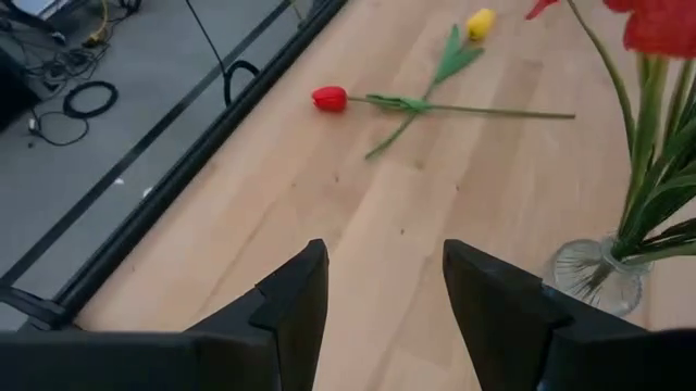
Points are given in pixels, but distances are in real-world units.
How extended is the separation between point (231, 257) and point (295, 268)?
0.324 m

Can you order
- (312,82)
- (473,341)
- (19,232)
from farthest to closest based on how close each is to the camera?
(19,232), (312,82), (473,341)

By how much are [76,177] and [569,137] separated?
195.1 centimetres

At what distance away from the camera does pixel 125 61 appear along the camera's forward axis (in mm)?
2106

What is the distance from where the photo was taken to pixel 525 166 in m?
0.438

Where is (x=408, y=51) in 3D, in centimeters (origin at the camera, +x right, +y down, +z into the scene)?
(9.3, -23.9, 56.9)

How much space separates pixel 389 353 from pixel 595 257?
18.8 cm

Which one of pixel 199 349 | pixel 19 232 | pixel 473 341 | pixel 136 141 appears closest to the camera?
pixel 199 349

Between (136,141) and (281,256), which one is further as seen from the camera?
(136,141)

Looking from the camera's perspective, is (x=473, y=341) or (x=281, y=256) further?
(x=281, y=256)

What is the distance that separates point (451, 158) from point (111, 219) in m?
1.559

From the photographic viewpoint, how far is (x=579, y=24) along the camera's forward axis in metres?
0.597

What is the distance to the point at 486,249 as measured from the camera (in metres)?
0.381

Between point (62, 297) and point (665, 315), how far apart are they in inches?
23.45

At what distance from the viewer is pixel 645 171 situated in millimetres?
196

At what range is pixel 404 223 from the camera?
0.401 metres

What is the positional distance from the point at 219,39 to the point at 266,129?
2.071 m

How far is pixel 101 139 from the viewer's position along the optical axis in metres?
1.753

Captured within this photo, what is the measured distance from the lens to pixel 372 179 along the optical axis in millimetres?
434

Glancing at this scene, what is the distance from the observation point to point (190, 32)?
2.254 meters

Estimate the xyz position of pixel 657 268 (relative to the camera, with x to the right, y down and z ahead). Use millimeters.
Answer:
(320, 72, 363)

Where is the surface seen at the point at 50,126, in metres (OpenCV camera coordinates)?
(-1.564, -0.380, 1.816)
